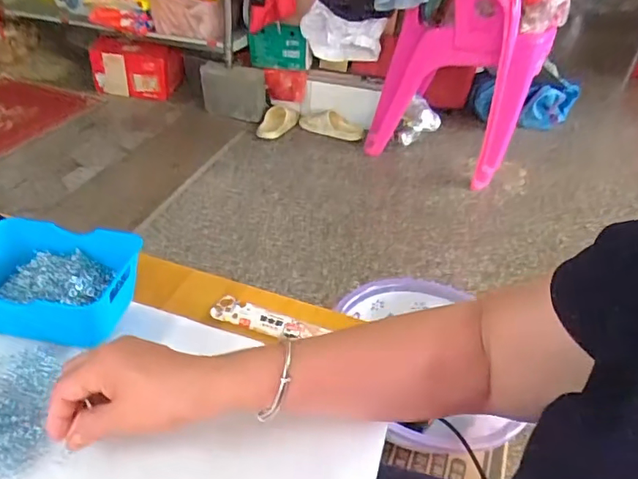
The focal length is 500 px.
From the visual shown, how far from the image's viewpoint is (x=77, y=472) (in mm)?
344

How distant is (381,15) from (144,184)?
1.004 meters

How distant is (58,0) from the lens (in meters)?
2.082

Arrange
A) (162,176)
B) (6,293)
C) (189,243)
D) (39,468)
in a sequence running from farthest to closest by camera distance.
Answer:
(162,176) → (189,243) → (6,293) → (39,468)

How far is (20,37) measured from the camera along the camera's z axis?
212.2cm

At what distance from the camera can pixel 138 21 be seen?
179.9 cm

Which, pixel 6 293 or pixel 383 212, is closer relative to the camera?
pixel 6 293

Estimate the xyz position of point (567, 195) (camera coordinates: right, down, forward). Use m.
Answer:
(0.853, -0.150, 1.793)

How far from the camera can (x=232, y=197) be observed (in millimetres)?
1588

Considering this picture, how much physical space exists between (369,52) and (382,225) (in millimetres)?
712

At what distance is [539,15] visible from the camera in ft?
5.234

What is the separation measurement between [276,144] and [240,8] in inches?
21.50

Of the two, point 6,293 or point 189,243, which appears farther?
point 189,243

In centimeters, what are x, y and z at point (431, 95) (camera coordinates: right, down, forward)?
(42.2, -54.4, 192.1)

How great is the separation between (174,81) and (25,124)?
59.3 centimetres

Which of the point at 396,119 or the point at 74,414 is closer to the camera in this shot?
the point at 74,414

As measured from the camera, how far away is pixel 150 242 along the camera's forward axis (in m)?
1.336

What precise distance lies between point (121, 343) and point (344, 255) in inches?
42.69

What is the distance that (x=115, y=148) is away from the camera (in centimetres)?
189.1

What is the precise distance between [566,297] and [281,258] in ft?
3.518

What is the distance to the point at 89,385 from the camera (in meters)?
0.330

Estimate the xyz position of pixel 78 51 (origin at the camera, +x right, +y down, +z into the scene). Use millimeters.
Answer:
(-1054, -823, 2095)

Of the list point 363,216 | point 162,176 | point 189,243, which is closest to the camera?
point 189,243
